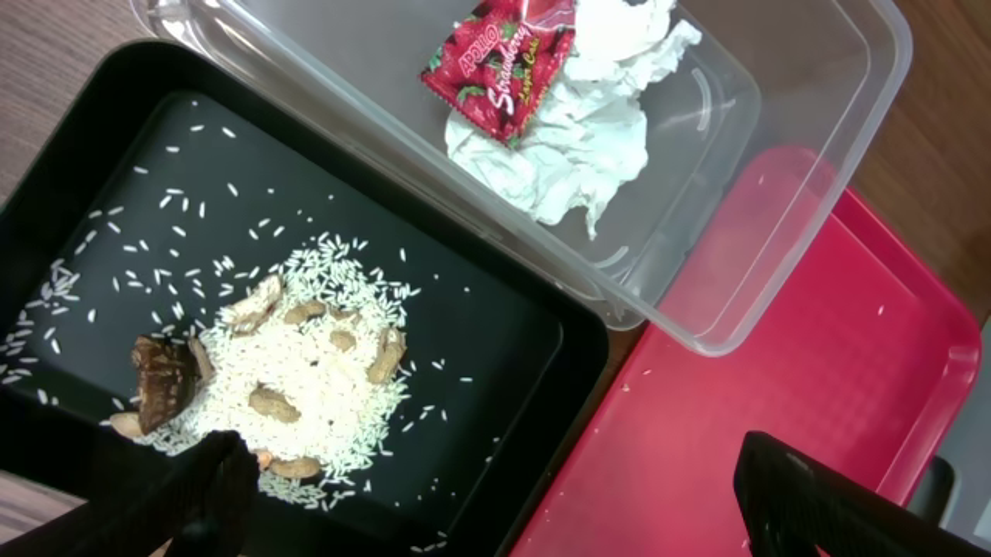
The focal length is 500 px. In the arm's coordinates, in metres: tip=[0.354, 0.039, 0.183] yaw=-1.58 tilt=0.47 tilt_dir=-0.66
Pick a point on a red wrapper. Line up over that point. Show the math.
Red wrapper: at (499, 65)
Spot straight below the gripper: (392, 311)
Offset right in the image ~ 0.051 m
Offset up in the image ~ 0.127 m
Image right, in the arm's axes = (cos(yaw), sin(yaw)) = (cos(-1.58), sin(-1.58)) = (-0.009, -1.000)
Image up, in the arm's axes = (-sin(yaw), cos(yaw)) = (1.000, -0.009)
Move = offset right * image right + offset up * image up = 0.051 * (-0.009, -1.000) + 0.127 * (1.000, -0.009) = (0.127, -0.052) m
New position = tip + move = (0.354, 0.039) + (0.127, -0.052) = (0.481, -0.013) m
Distance to move = sqrt(0.127**2 + (-0.052)**2) = 0.137 m
Lined up already (within 0.02 m)? 0.137 >= 0.02, so no
